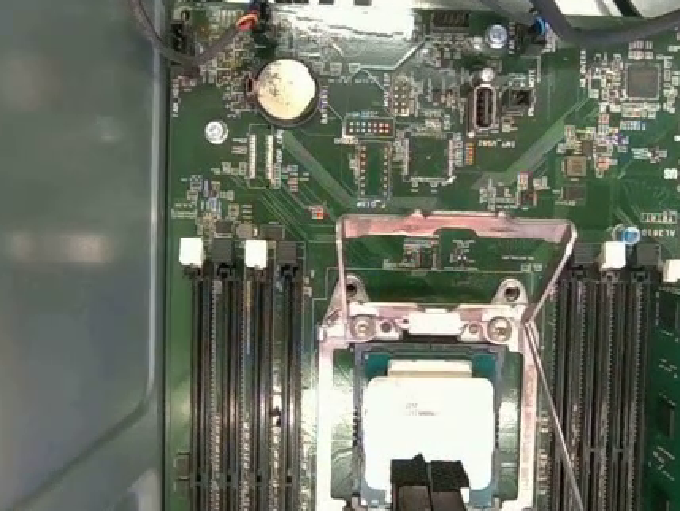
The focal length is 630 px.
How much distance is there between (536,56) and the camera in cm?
21.2

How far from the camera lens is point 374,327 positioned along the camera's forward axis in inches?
8.42

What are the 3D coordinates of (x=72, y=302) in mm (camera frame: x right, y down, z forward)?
(-66, 12, 160)

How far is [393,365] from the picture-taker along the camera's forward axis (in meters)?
0.214

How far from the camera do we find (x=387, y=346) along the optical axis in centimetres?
21.5

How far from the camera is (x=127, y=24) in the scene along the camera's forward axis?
0.188 meters

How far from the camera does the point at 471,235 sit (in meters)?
0.216

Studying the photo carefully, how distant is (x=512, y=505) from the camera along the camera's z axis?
0.219 meters

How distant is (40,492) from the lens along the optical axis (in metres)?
0.149

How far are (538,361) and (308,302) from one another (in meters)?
0.081

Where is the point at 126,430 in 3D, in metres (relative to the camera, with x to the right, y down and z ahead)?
(-0.065, 0.054, 0.199)

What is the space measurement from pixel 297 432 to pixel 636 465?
12.1 centimetres

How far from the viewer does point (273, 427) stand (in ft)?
0.728

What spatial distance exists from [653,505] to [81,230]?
20.0 cm

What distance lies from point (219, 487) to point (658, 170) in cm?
19.0

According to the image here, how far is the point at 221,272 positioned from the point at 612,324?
135mm

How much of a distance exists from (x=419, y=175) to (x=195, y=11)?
95 millimetres

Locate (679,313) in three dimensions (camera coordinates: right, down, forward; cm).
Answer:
(10.8, 1.9, 19.0)
